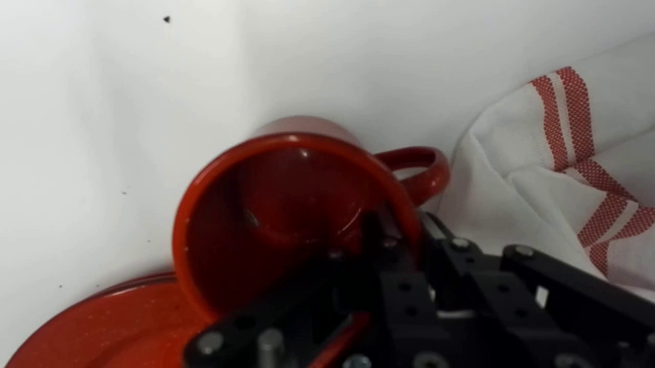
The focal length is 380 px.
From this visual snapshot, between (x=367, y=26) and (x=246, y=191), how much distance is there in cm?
10.9

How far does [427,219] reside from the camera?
150mm

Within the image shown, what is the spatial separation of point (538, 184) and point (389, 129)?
8.5 centimetres

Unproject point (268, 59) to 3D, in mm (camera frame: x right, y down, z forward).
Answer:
(-31, -67, 200)

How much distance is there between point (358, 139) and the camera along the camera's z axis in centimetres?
21.5

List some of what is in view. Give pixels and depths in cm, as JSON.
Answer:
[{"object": "handle", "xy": [432, 177], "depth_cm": 16.3}, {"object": "mug", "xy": [307, 189], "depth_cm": 20.8}]

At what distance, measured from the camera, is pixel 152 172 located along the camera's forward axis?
216 millimetres

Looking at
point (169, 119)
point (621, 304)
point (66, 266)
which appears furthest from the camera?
point (66, 266)

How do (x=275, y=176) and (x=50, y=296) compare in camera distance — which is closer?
(x=275, y=176)

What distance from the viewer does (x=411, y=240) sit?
0.143 metres

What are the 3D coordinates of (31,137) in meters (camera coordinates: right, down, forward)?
(-0.163, -0.026, 0.208)

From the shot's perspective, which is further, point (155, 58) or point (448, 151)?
point (448, 151)

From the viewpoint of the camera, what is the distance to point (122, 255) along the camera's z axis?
230mm

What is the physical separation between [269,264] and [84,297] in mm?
132

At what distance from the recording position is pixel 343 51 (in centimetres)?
20.0

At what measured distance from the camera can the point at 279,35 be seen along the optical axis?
19.7 cm

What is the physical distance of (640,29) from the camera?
0.204m

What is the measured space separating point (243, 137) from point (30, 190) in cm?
12.7
